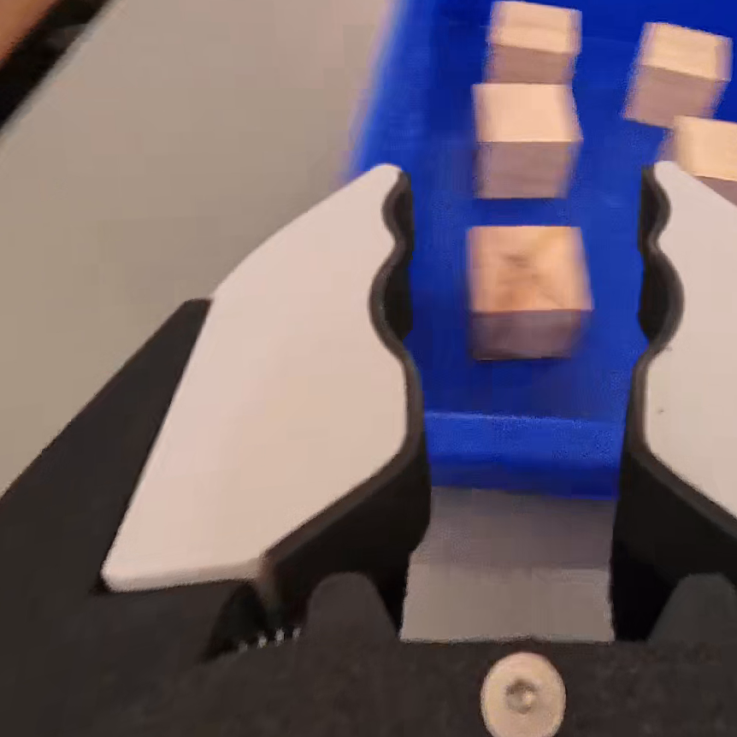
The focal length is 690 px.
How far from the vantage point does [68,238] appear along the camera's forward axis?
321 mm

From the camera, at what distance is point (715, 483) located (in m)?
0.066

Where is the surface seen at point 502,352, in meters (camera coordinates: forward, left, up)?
(0.271, -0.054, 0.009)

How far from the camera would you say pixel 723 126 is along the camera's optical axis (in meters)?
0.277

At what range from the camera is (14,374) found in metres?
0.293

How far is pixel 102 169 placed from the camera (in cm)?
33.7

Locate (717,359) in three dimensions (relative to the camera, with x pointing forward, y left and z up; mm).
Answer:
(77, -42, 1)

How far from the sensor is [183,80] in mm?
363

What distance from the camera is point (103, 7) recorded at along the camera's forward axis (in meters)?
0.426

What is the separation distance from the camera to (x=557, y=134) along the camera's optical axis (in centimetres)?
28.0

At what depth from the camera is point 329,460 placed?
7.7 centimetres

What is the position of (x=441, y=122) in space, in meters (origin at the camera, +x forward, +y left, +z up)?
(0.340, -0.038, 0.129)
